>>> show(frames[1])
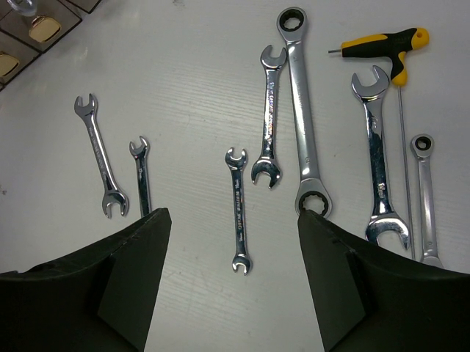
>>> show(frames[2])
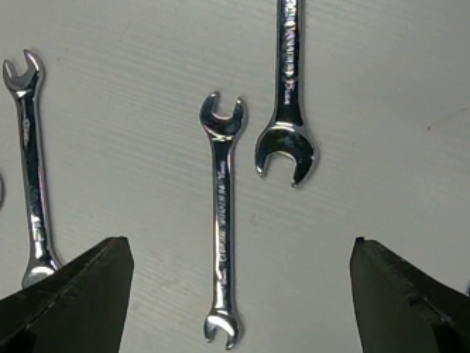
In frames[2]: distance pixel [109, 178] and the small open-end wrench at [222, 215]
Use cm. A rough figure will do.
7
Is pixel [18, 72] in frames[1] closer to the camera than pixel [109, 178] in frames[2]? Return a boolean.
false
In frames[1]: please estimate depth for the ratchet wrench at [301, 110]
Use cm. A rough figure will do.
30
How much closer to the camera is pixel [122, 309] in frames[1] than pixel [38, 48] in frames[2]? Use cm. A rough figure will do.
23
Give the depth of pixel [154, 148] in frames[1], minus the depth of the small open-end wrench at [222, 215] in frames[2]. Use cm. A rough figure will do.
5
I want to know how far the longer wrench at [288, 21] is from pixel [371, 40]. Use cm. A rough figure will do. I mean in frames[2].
4
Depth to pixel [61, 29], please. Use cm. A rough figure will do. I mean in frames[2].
31
